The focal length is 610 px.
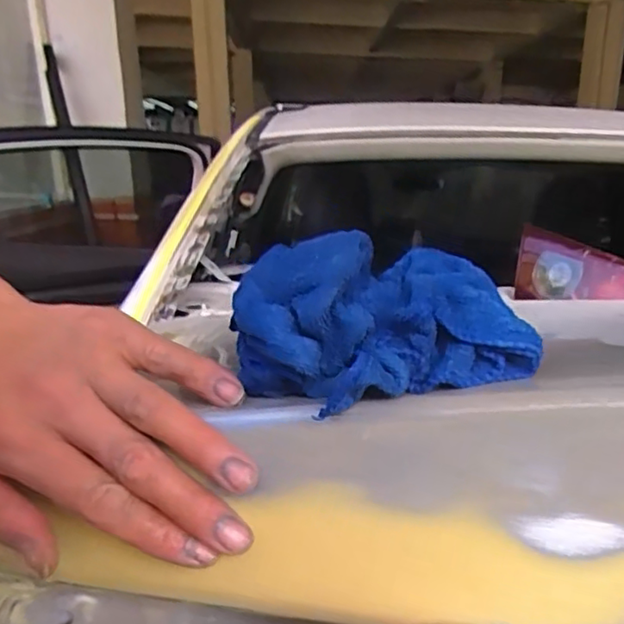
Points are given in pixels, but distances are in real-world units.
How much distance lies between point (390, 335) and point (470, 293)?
38 mm

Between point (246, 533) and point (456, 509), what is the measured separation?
0.09 meters

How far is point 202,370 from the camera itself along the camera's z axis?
0.882ft

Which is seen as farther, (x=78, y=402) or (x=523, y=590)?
(x=78, y=402)

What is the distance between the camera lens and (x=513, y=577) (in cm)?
23.0

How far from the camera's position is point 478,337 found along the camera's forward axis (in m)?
0.24

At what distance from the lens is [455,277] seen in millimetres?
255

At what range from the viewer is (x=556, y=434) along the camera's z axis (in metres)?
0.22

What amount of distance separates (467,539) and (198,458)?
113 mm

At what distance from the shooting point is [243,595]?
0.26 m

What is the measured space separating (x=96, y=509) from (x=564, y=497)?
0.611ft

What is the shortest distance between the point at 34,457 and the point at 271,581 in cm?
10.8

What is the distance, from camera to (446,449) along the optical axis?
230 millimetres

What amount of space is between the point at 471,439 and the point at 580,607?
0.09 m

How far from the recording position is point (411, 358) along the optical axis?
243mm

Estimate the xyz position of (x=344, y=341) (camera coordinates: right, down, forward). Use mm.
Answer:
(14, 13, 242)

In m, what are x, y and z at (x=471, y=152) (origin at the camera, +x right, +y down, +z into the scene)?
(0.295, -0.285, 1.128)

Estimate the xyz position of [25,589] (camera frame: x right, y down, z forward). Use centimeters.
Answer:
(-14.5, 14.3, 31.5)

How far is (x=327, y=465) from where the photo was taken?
24.4 cm

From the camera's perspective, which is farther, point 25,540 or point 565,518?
point 25,540
